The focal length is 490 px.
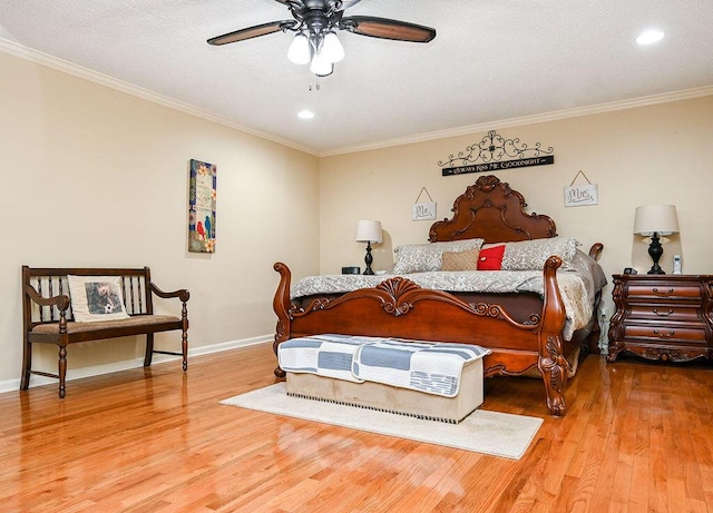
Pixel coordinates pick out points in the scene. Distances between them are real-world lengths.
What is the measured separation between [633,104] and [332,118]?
9.59ft

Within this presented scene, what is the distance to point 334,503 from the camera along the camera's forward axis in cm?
169

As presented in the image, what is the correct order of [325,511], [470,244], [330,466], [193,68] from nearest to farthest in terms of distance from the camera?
[325,511], [330,466], [193,68], [470,244]

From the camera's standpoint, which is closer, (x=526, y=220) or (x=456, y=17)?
(x=456, y=17)

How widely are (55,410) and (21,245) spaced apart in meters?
1.30

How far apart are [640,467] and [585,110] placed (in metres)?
3.90

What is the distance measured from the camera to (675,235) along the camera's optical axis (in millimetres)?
4527

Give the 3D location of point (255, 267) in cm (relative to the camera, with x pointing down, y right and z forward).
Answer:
(12, -113, 552)

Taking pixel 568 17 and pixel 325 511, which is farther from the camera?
pixel 568 17

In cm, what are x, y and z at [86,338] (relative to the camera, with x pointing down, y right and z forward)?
(55, -180, 329)

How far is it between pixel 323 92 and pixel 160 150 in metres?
1.57

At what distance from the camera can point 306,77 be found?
13.5 ft

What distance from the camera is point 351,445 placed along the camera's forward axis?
2.27 metres

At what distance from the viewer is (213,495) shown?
1754 mm

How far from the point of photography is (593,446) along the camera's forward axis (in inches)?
87.5

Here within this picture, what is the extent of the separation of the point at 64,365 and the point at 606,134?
5.02m

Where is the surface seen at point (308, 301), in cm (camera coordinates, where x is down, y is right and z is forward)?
(35, -38, 383)

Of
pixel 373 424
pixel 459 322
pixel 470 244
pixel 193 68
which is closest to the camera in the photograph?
pixel 373 424

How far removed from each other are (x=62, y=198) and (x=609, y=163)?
191 inches

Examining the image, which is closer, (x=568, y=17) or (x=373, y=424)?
(x=373, y=424)

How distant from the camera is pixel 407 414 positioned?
8.91ft

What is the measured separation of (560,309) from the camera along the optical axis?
9.00 ft

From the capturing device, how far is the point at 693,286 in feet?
13.2
